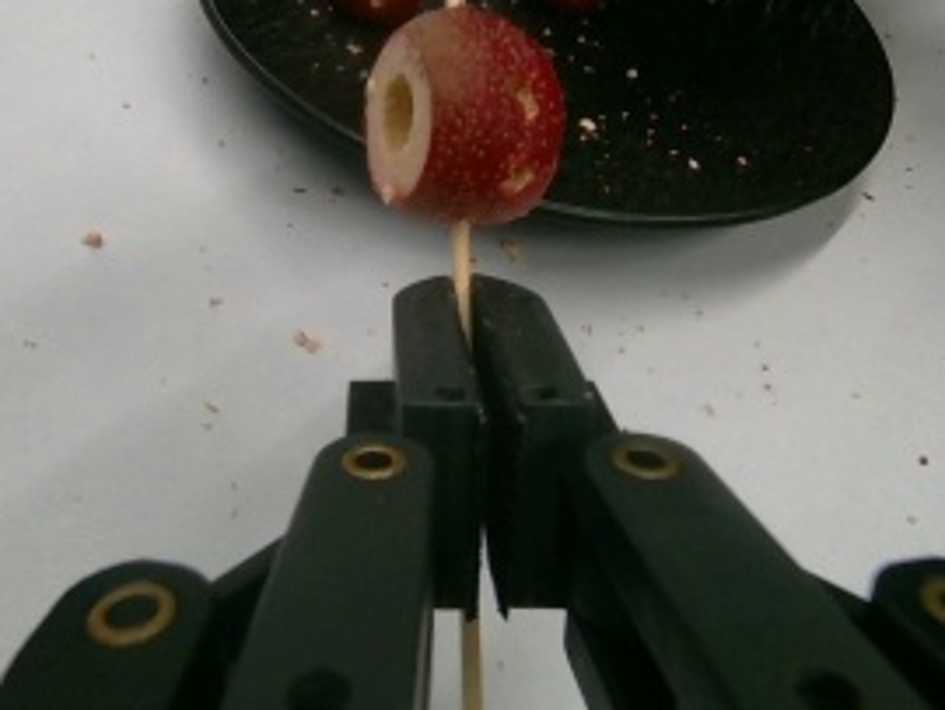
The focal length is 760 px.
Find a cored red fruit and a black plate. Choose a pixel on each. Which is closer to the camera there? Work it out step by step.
Cored red fruit: at (467, 110), depth ~ 8.1 cm
Black plate: at (722, 75), depth ~ 22.9 cm
Compare the depths: 8.1 < 22.9
Closer: cored red fruit
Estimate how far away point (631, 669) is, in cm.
6.5
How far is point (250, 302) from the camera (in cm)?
16.7
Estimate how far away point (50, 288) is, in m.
0.162
